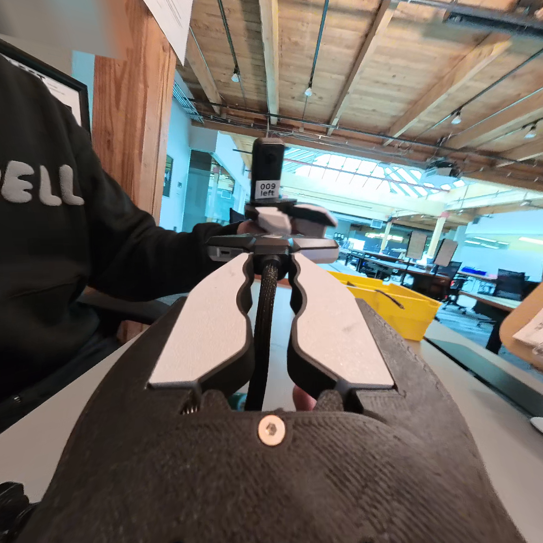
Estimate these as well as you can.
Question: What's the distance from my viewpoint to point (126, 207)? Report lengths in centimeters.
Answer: 41.1 centimeters

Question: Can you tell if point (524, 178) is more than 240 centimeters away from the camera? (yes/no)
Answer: yes

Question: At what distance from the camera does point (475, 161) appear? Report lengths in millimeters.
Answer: 4905 millimeters

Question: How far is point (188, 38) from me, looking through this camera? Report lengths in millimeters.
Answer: 3261 millimeters

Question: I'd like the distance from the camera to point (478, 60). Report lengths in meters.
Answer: 2.593 meters

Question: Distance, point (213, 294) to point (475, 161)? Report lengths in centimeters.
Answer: 695.5 centimeters

